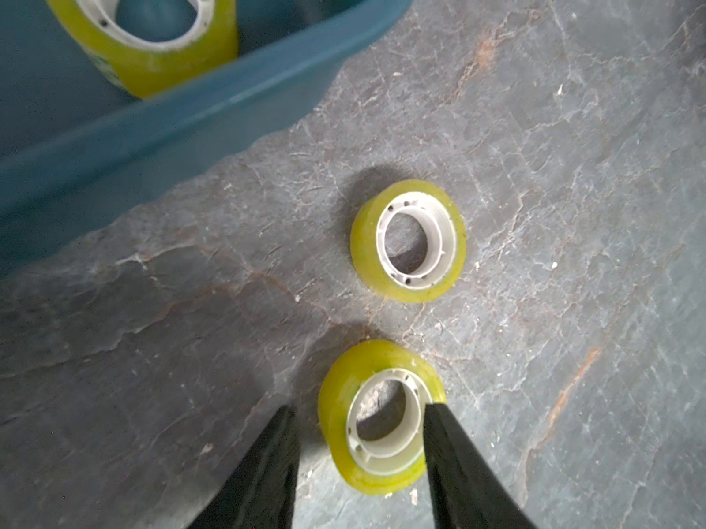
Find a loose roll. Give the pixel, then the depth in m. [345, 389], 0.107 meters
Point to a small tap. I can't spot any small tap.
Give the pixel coordinates of any spare roll. [362, 247]
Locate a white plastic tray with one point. I can't find the white plastic tray in this picture.
